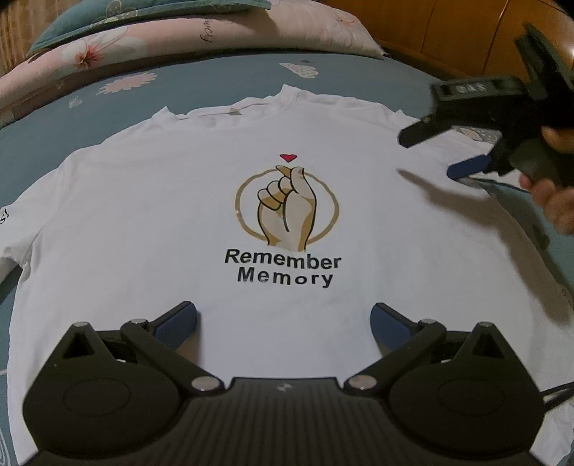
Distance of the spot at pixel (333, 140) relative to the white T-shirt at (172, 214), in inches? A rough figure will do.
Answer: Around 7 inches.
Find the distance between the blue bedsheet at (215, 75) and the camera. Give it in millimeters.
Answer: Approximately 445 millimeters.
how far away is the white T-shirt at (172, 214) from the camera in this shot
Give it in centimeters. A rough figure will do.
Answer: Close to 19 centimeters.
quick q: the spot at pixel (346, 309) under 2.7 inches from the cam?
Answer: No
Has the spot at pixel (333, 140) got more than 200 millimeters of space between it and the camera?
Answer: Yes
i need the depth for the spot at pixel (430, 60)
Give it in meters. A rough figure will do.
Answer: 0.64 meters from the camera.
